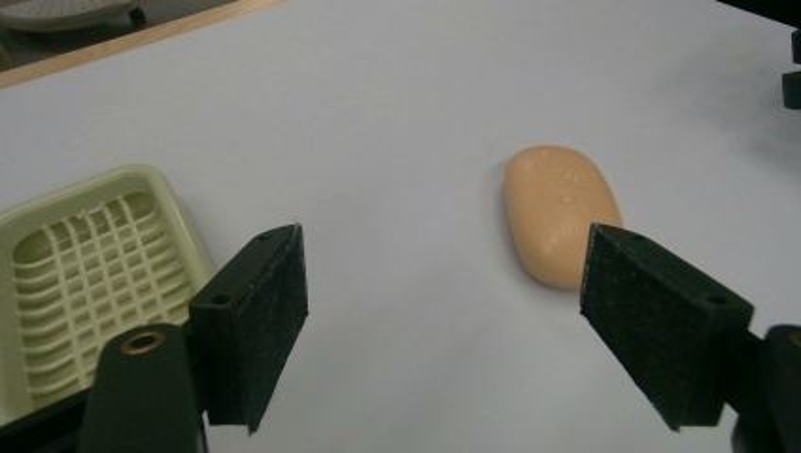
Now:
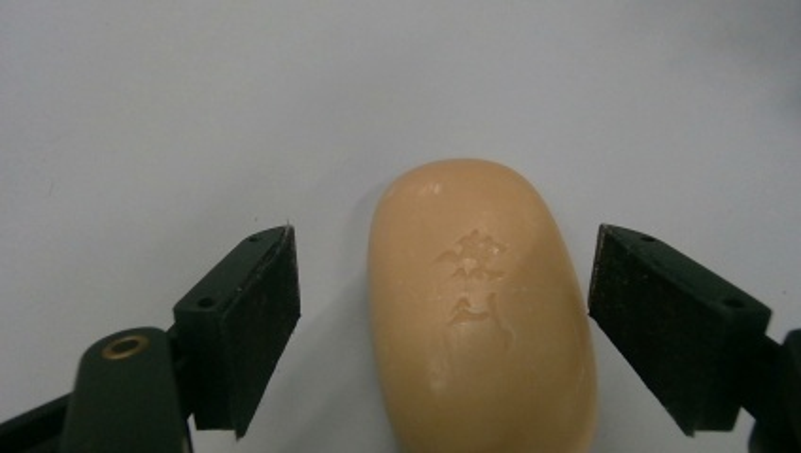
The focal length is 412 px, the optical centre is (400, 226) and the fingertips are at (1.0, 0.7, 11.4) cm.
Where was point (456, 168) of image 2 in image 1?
[552, 148]
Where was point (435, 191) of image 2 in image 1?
[542, 155]
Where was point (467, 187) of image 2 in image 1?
[559, 155]
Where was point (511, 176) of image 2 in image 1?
[581, 155]
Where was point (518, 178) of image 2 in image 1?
[585, 157]
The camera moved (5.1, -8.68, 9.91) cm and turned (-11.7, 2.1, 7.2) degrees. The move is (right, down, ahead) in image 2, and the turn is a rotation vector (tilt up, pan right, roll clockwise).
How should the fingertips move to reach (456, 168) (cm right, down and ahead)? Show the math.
Match in image 1: (552, 148)
Lens distortion: small
With the camera's turn undone = (552, 148) rotated by (11.7, -2.1, -7.2) degrees = (528, 39)
Shift in y = 39 - 168 = -129 px
Pixels from centre = 39 - 226 = -187 px
Depth = (focal length * move down - pixels from centre * move ahead) / shift = (412 * (-8.68) - (-187) * 9.91) / (-129) = (-3576.16 - (-1853.17)) / (-129) = -1722.99 / (-129) = 13.4 cm
Right of the camera = (x - centre x) * depth / focal length = (456 - 400) * 13.4 / 412 = 1.8 cm
Down from the camera = (y - centre y) * depth / focal length = (168 - 226) * 13.4 / 412 = -1.9 cm
From the fingertips = (right, down, depth) - fingertips = (1.8, -1.9, 13.4) - (1.0, 0.7, 11.4) = (0.8, -2.6, 2.0) cm
Between the fingers? no
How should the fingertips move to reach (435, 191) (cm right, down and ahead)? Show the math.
Match in image 1: (542, 155)
Lens distortion: small
With the camera's turn undone = (542, 155) rotated by (11.7, -2.1, -7.2) degrees = (518, 48)
Shift in y = 48 - 191 = -143 px
Pixels from centre = 48 - 226 = -178 px
Depth = (focal length * move down - pixels from centre * move ahead) / shift = (412 * (-8.68) - (-178) * 9.91) / (-143) = (-3576.16 - (-1763.98)) / (-143) = -1812.18 / (-143) = 12.7 cm
Right of the camera = (x - centre x) * depth / focal length = (435 - 400) * 12.7 / 412 = 1.1 cm
Down from the camera = (y - centre y) * depth / focal length = (191 - 226) * 12.7 / 412 = -1.1 cm
From the fingertips = (right, down, depth) - fingertips = (1.1, -1.1, 12.7) - (1.0, 0.7, 11.4) = (0.1, -1.8, 1.3) cm
Between the fingers? no
